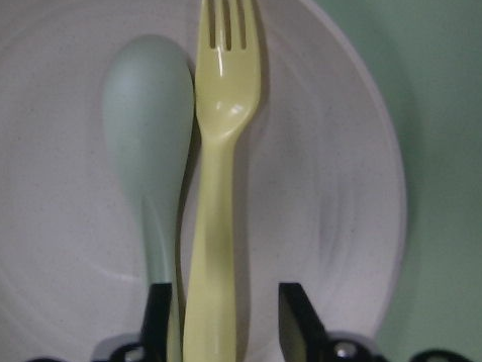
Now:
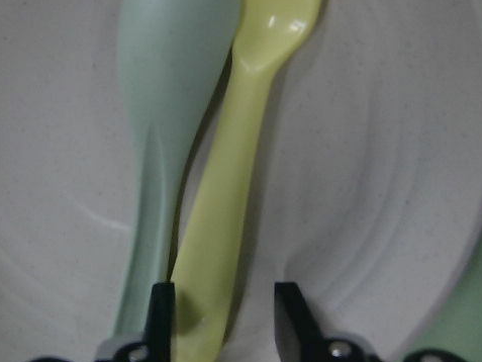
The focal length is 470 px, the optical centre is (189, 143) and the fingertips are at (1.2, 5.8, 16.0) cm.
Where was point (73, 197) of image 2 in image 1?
[87, 259]
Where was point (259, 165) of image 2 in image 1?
[235, 215]
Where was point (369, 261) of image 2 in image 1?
[331, 283]
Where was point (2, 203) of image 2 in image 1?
[31, 271]
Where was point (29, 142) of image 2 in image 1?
[47, 218]
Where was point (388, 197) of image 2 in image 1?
[338, 229]
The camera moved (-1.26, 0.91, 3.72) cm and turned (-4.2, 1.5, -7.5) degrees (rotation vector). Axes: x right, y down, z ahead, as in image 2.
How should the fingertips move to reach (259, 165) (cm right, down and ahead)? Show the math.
In image 1: (235, 215)
Lens distortion: small
Without the rotation = (235, 215) rotated by (4.2, -1.5, 7.5) degrees = (215, 185)
Parallax in x = 215 - 259 = -44 px
Pixels from centre = 215 - 189 = 26 px
Depth = (focal length · move right - pixels from centre · move ahead) / parallax = (470 · (-1.26) - 26 · 3.72) / (-44) = (-592.2 - 96.72) / (-44) = -688.92 / (-44) = 15.7 cm
Right of the camera = (x - centre x) · depth / focal length = (259 - 189) · 15.7 / 470 = 2.3 cm
Down from the camera = (y - centre y) · depth / focal length = (165 - 143) · 15.7 / 470 = 0.7 cm
From the fingertips = (right, down, depth) - fingertips = (2.3, 0.7, 15.7) - (1.2, 5.8, 16.0) = (1.1, -5.1, -0.3) cm
Between the fingers? no
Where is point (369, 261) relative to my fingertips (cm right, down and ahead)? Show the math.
In image 1: (331, 283)
Lens distortion: small
Without the rotation = (331, 283) rotated by (4.2, -1.5, 7.5) degrees = (298, 261)
Parallax in x = 298 - 369 = -71 px
Pixels from centre = 298 - 189 = 109 px
Depth = (focal length · move right - pixels from centre · move ahead) / parallax = (470 · (-1.26) - 109 · 3.72) / (-71) = (-592.2 - 405.48) / (-71) = -997.68 / (-71) = 14.1 cm
Right of the camera = (x - centre x) · depth / focal length = (369 - 189) · 14.1 / 470 = 5.4 cm
Down from the camera = (y - centre y) · depth / focal length = (261 - 143) · 14.1 / 470 = 3.5 cm
From the fingertips = (right, down, depth) - fingertips = (5.4, 3.5, 14.1) - (1.2, 5.8, 16.0) = (4.2, -2.3, -1.9) cm
Between the fingers? no
